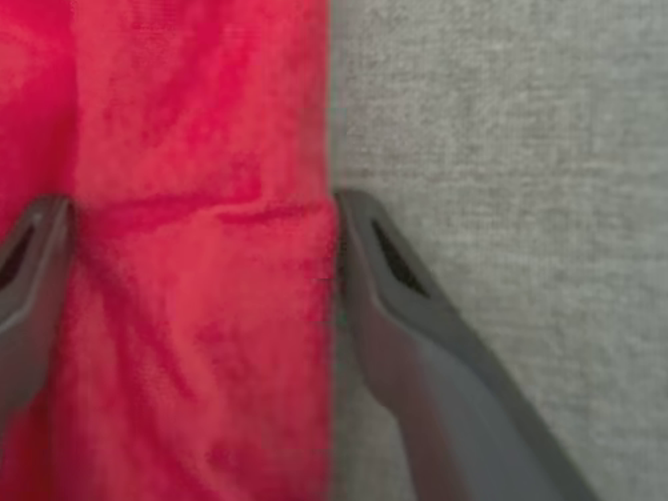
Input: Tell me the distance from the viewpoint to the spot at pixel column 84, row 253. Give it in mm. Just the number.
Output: 96
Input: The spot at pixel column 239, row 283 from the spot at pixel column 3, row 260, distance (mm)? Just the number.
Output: 32
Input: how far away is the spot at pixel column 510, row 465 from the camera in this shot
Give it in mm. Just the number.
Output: 71
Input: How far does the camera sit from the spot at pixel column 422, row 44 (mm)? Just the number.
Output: 98
